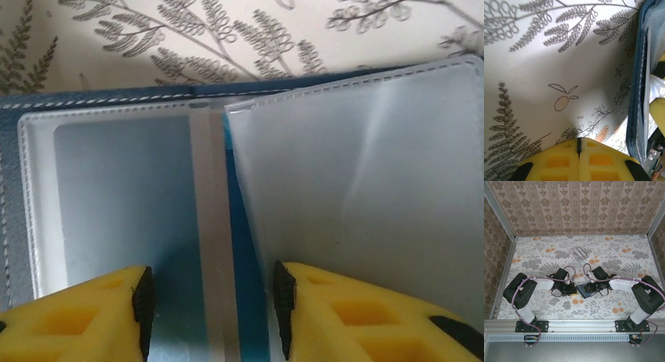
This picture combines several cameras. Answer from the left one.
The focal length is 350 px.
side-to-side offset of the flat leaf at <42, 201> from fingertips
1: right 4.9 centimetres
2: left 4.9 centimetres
2
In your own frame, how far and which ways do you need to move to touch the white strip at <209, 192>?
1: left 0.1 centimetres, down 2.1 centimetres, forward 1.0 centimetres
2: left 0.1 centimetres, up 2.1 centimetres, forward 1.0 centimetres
2
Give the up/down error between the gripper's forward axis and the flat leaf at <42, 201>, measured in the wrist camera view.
up 1.6 centimetres
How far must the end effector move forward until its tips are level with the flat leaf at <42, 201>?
1.4 centimetres
